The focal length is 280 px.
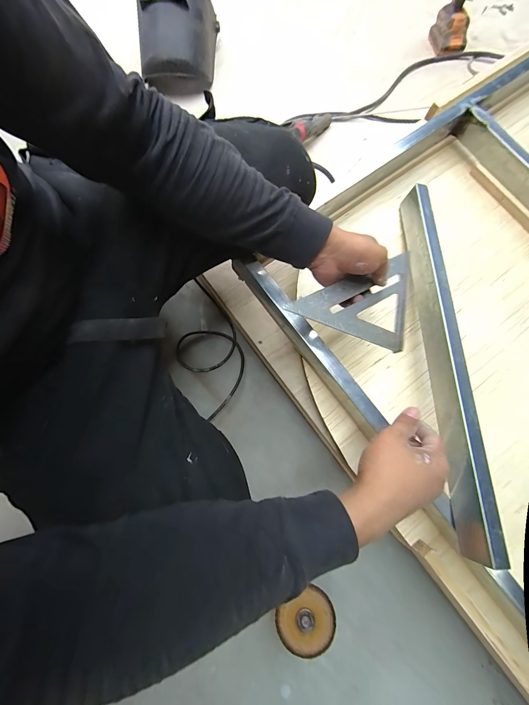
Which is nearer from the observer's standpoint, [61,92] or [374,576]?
[61,92]

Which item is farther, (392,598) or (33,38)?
(392,598)

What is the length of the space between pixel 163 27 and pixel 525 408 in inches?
45.61

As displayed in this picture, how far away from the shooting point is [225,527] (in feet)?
0.761

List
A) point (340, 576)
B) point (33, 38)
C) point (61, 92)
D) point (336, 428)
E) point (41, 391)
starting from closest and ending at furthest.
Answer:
point (33, 38)
point (61, 92)
point (41, 391)
point (336, 428)
point (340, 576)

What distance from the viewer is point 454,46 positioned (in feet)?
2.537

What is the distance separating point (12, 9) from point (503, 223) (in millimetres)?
746

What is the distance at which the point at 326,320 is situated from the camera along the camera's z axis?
38.0 centimetres

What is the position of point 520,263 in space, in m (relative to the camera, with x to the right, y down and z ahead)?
(0.488, -0.170, 0.541)

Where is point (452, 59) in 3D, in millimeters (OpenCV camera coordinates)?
(520, -811, 786)

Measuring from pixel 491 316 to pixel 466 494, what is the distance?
329 mm

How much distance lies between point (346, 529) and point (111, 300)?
333 millimetres

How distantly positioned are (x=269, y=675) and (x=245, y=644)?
5.7 cm

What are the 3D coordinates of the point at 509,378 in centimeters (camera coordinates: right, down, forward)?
(43.6, 4.7, 50.6)

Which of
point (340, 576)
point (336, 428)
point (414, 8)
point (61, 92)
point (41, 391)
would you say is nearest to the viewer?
point (61, 92)

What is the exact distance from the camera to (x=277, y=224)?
0.331 metres

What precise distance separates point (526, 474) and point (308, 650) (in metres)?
0.443

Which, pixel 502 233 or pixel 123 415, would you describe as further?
pixel 502 233

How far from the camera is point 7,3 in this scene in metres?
0.161

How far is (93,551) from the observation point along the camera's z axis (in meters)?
0.215

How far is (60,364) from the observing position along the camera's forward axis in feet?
1.000

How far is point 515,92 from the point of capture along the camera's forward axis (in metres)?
0.574

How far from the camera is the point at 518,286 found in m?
0.533
